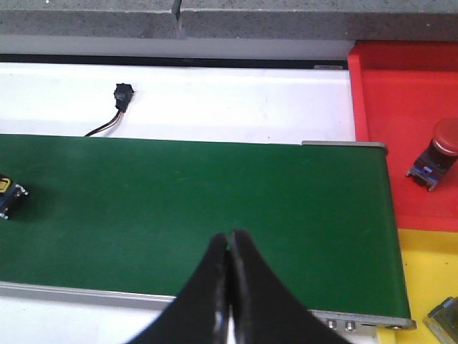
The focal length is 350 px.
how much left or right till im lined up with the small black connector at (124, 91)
left by 14.1 cm
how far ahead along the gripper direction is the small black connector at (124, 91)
37.5 cm
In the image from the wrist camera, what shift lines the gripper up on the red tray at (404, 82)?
right by 21.9 cm, up by 1.0 cm
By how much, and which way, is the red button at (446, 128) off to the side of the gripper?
right by 19.3 cm
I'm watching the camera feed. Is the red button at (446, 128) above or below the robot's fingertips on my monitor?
above
